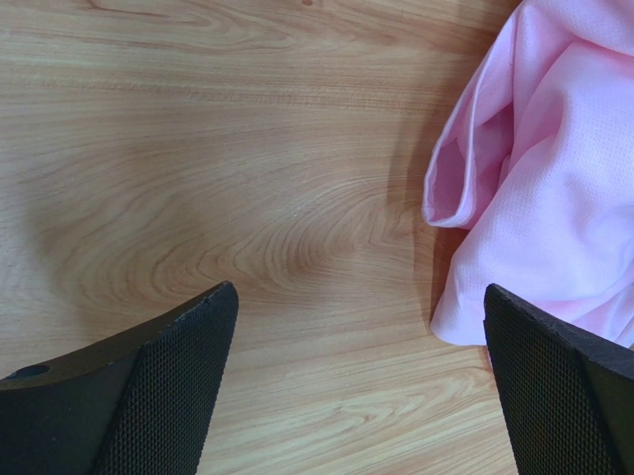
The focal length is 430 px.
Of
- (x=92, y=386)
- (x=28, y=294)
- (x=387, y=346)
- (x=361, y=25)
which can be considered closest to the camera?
(x=92, y=386)

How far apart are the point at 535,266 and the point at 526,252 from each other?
1.1 centimetres

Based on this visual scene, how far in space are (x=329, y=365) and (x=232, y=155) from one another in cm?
10.2

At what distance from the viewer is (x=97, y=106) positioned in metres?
0.15

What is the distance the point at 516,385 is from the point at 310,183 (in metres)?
0.11

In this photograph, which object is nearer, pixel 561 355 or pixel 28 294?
pixel 561 355

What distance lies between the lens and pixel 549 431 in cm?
9.1

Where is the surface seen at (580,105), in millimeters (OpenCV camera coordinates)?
(100, -50, 152)

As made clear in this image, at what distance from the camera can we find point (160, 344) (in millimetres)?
97

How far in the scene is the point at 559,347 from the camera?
0.09 m

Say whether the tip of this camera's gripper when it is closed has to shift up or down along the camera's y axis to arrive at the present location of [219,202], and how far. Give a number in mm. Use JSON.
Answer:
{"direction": "up", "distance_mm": 34}

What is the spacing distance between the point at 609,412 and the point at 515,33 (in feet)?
0.55

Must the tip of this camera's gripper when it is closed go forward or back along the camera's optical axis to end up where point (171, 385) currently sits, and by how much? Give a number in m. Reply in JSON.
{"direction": "back", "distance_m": 0.046}

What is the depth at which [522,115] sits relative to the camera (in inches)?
7.02

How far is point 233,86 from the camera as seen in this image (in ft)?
0.54

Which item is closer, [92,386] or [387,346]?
[92,386]

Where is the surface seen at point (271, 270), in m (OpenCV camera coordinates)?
(-0.018, 0.014, 0.180)

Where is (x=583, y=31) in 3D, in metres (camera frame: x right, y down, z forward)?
(0.107, -0.083, 0.161)

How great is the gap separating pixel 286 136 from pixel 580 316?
0.19 meters

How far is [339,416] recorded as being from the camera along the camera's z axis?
20.3 cm

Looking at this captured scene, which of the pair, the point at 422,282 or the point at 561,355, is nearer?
the point at 561,355

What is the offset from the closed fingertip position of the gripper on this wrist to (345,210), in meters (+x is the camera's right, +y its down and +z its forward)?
(-0.002, -0.033, 0.042)

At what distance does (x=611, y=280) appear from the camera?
0.20 meters

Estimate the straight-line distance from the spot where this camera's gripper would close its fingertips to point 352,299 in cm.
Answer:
5.0

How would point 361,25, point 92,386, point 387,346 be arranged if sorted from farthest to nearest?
point 387,346, point 361,25, point 92,386

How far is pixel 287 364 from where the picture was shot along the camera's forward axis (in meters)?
0.19

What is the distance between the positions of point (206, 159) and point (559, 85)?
0.14 meters
